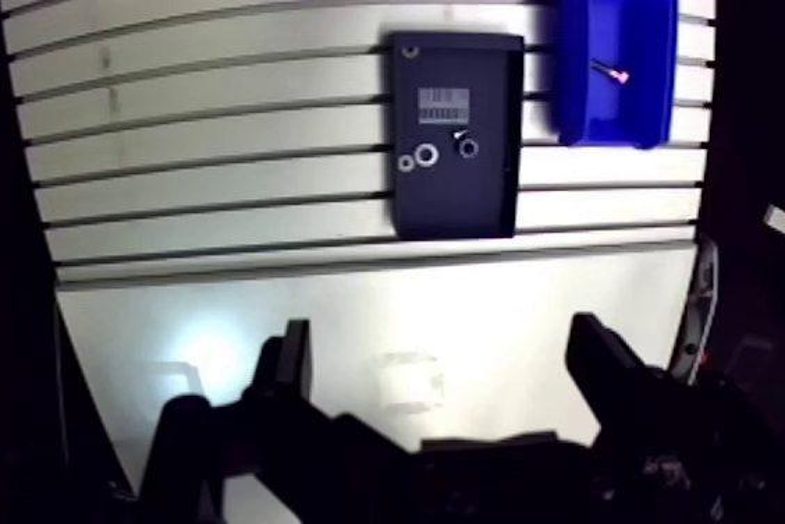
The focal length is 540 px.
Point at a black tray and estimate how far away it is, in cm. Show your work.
Location: (457, 206)
Endpoints: (387, 135), (521, 135)
Size in pixels = 521 - 387 = 134 px
True size ≈ 13.5 cm
Depth = focal length * true size / size in pixels = 540 * 13.5 / 134 = 54.4 cm
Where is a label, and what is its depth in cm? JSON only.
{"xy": [446, 102], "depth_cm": 50.3}
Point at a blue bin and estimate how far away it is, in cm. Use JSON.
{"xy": [622, 123], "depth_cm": 50.9}
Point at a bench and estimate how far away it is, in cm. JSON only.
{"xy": [206, 167], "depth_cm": 53.3}
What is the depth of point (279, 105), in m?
0.514
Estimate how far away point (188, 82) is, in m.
0.494
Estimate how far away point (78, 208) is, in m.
0.545
